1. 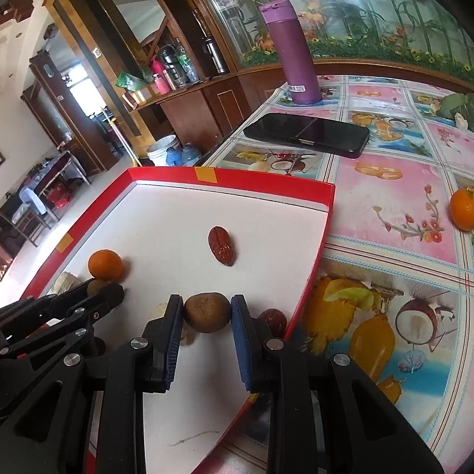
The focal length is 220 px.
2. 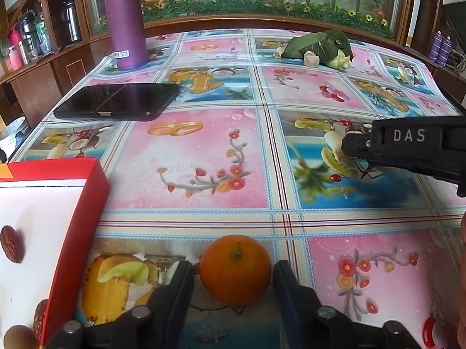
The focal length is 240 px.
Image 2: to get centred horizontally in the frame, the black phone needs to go right.
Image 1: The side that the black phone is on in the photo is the right.
